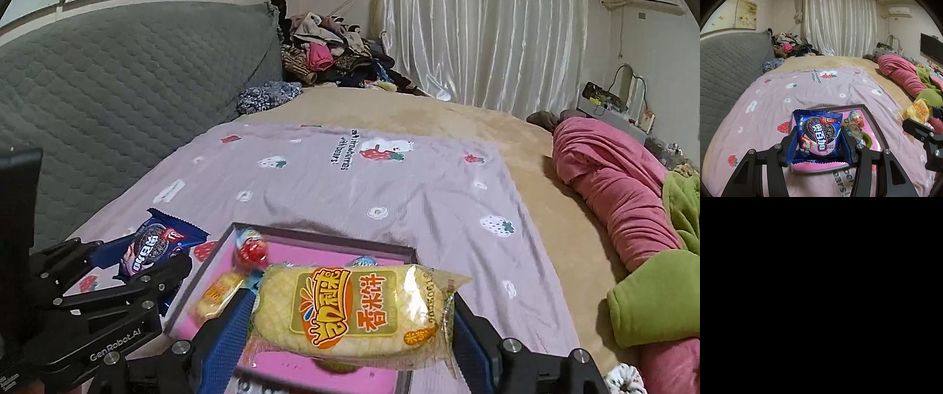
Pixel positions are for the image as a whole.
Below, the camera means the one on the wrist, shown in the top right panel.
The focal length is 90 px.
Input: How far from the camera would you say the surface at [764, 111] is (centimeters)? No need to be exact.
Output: Maybe 38 centimeters.
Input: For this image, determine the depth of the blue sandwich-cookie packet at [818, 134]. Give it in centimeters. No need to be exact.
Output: 10 centimeters or so.
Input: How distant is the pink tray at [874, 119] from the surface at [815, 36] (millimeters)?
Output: About 2335 millimeters, straight-line.
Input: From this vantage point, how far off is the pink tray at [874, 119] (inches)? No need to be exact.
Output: About 12 inches from the camera.
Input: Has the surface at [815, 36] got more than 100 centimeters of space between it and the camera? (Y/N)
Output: Y
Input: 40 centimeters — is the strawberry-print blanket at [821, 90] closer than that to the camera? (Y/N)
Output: N
